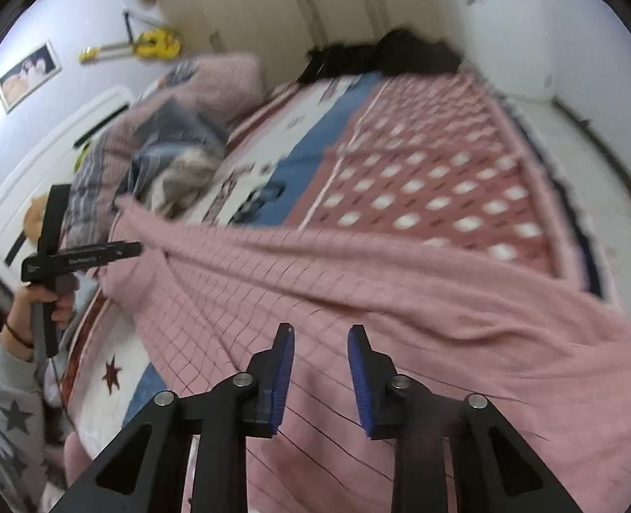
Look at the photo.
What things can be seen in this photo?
bed, pink blanket, patterned bedding, pillow, grippers, hand, yellow toy guitar, framed photo
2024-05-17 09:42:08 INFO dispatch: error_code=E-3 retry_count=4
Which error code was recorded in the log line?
The recorded error code is E-3.
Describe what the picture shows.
A black gripper with blue-lined fingers points at a pink blanket spread over a bed, while a person's hand at the left holds another black gripper device.
What depth would a depth sensor at the camera report for the point near [197, 101] (centimeters)? Roughly is fine. Format: JSON
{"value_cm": 68}
What's the range from the camera to the point near [366, 291] (centimeters)? Roughly is fine. Format: JSON
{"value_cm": 18}
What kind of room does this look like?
a bedroom
